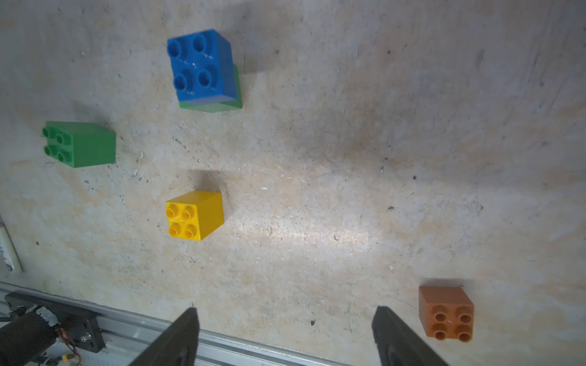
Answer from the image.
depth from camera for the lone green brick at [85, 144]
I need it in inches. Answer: It's about 7.9 in away.
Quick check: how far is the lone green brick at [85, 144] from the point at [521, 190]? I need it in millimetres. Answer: I'd say 366 mm.
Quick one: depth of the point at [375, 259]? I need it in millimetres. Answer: That's 183 mm.
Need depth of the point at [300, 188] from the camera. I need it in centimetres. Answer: Approximately 18.4 cm.
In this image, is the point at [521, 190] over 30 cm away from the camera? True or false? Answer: False.
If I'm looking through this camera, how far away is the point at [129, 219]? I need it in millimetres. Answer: 251 mm from the camera.
